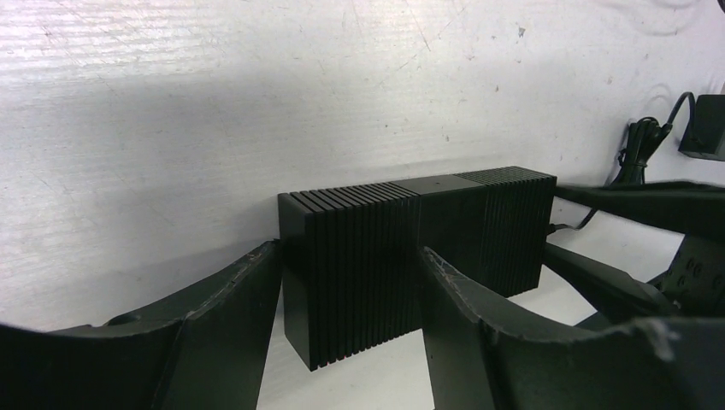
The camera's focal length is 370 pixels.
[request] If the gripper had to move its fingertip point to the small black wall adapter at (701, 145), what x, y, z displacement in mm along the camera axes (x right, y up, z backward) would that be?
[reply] (288, 70, -154)
